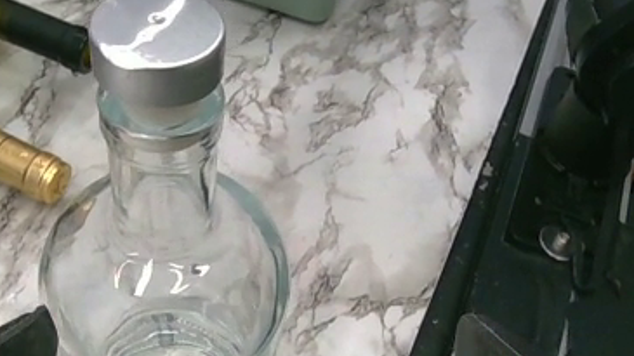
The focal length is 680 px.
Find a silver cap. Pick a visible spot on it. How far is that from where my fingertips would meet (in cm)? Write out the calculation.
Where the fingertips would meet: pixel (254, 331), depth ≈ 14.9 cm
Silver cap: pixel (158, 37), depth ≈ 16.1 cm
Ahead = object depth - fingertip depth = 16.1 - 14.9 = 1.2 cm
Right of the fingertips ≈ -2.3 cm
Down from the fingertips ≈ -6.8 cm
Straight-line distance = √(ahead² + right² + down²) = √(1.2² + (-2.3)² + (-6.8)²) = 7.3 cm
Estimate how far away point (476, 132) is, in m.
0.51
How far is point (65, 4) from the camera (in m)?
0.54
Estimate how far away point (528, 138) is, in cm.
51.1
